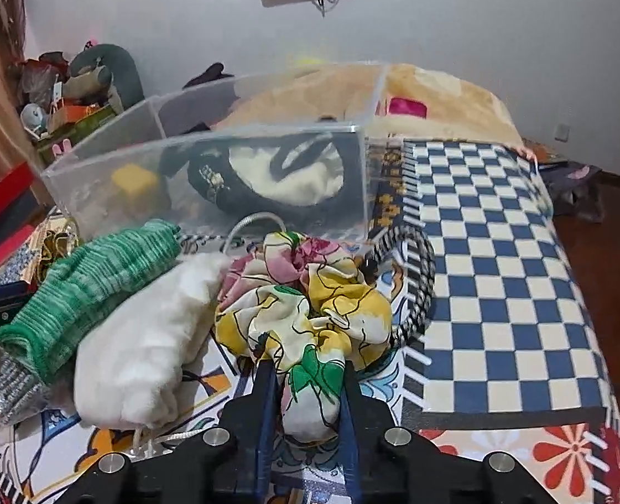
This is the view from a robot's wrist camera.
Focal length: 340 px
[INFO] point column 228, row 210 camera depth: 20 centimeters.
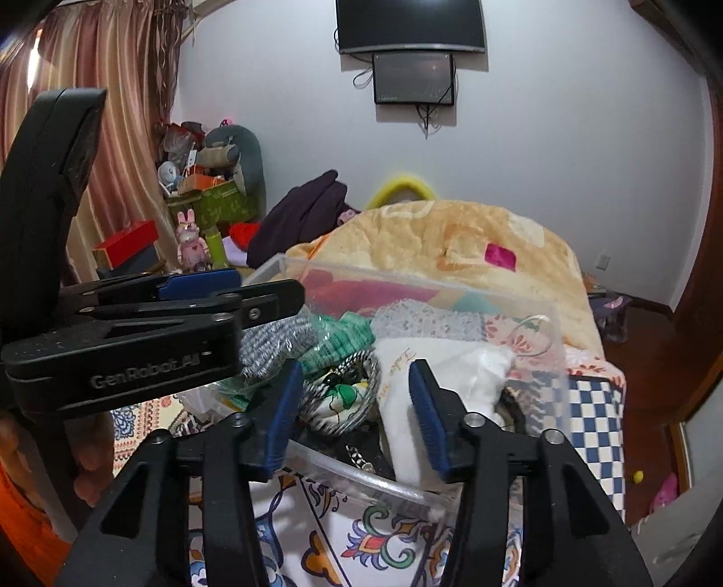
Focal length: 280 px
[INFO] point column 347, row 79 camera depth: 116 centimeters.
